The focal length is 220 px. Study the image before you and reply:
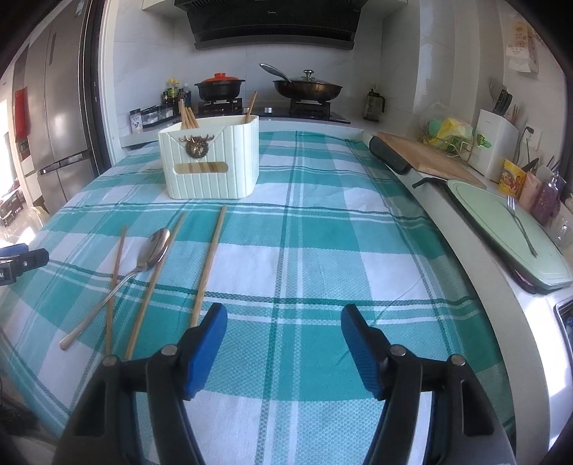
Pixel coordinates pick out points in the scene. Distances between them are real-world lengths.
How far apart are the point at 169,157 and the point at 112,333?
27.2cm

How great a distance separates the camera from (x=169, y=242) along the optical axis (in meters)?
0.263

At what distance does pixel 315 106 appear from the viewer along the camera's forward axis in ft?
2.694

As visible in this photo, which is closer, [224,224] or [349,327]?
[349,327]

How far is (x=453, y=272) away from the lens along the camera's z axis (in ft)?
0.759

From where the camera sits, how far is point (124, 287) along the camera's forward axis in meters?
0.203

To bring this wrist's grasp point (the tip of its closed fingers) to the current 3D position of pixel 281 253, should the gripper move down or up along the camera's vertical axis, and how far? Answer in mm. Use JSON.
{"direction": "up", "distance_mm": 30}

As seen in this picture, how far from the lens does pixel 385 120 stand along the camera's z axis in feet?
2.978

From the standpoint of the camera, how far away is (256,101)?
3.576ft

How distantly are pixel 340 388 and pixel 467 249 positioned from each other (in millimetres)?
240

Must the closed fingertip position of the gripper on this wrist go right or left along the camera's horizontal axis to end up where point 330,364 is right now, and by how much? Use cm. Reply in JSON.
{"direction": "right", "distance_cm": 3.7}

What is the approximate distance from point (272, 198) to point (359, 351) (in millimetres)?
304

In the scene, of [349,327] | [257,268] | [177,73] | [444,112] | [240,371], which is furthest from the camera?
[177,73]

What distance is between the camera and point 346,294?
0.701 feet

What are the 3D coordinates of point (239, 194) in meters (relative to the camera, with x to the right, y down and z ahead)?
(-0.072, -0.086, 0.348)

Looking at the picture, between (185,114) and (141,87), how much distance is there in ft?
2.697

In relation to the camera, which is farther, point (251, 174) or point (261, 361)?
point (251, 174)

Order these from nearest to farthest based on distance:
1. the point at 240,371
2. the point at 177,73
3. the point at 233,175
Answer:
the point at 240,371 < the point at 233,175 < the point at 177,73

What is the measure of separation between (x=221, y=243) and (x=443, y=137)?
2.618 ft

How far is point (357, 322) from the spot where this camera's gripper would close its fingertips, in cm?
4.8

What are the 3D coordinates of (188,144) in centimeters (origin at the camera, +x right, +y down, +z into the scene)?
(-14.4, -15.7, 28.6)

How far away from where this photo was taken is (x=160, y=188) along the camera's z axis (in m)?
0.385

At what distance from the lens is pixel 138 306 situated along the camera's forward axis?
188 millimetres

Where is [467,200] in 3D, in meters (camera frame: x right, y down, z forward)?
(0.294, -0.076, 0.252)

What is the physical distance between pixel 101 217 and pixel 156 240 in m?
0.211

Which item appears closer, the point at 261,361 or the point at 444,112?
the point at 261,361

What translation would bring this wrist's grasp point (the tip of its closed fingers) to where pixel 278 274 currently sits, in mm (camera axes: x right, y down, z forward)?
(-6, -8, 103)
